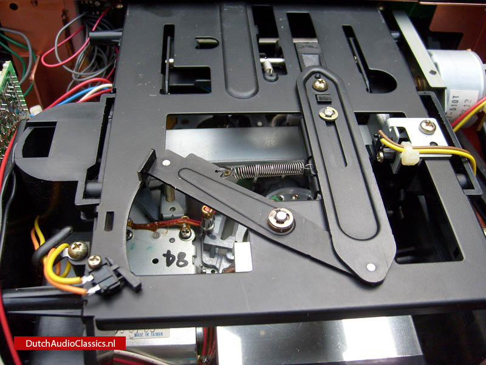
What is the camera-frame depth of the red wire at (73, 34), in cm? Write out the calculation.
Edges: (40, 57), (111, 6)
Actual size parallel to the image plane ≈ 4.3 cm
Size in pixels = √((111 - 40)² + (57 - 6)²) = 87 px
Focal length ≈ 490 px
Depth = focal length × actual size / size in pixels = 490 × 4.3 / 87 = 24.2 cm
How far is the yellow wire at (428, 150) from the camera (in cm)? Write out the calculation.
Edges: (382, 144), (476, 161)
Actual size parallel to the image plane ≈ 3.3 cm
Size in pixels = √((476 - 382)² + (161 - 144)²) = 96 px
Depth = focal length × actual size / size in pixels = 490 × 3.3 / 96 = 16.8 cm
